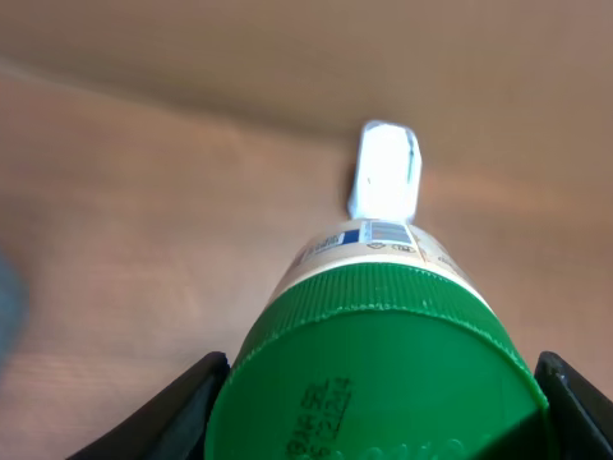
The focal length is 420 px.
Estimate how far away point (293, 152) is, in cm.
65.6
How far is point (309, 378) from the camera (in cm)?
6.8
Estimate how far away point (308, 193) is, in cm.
63.5
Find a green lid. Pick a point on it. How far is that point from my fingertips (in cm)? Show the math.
Where the fingertips would meet: at (353, 378), depth: about 9.5 cm
Green lid: at (379, 375), depth: about 6.7 cm
Forward = object depth - fingertip depth = 6.7 - 9.5 = -2.8 cm
Right of the fingertips: about 0.4 cm
Down from the fingertips: about -1.1 cm
Distance = sqrt(forward^2 + right^2 + down^2) = sqrt((-2.8)^2 + 0.4^2 + (-1.1)^2) = 3.0 cm
